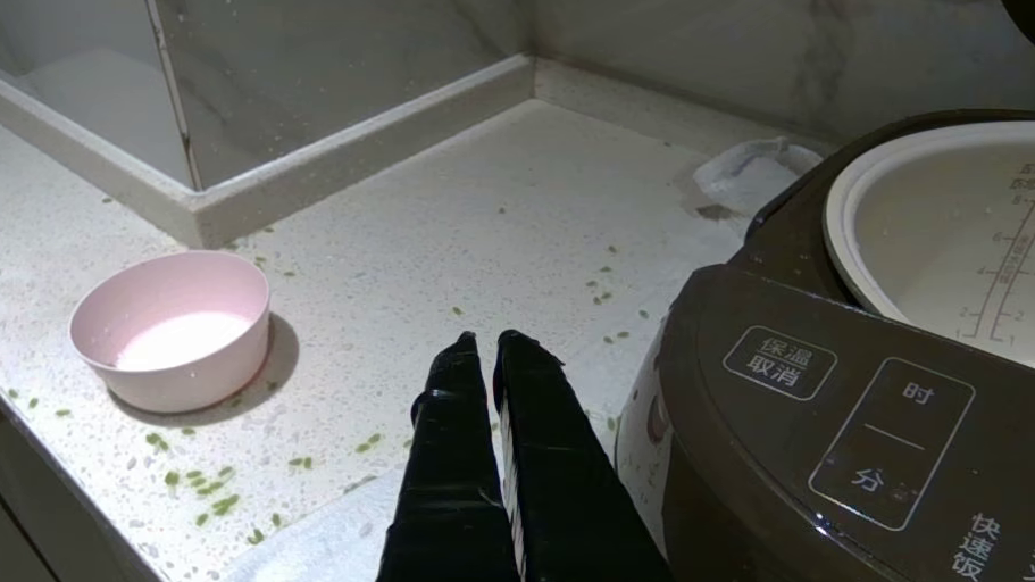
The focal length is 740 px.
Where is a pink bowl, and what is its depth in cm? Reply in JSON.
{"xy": [168, 325], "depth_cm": 50.5}
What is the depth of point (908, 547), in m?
0.145
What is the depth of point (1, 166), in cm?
68.8
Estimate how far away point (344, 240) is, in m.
0.588
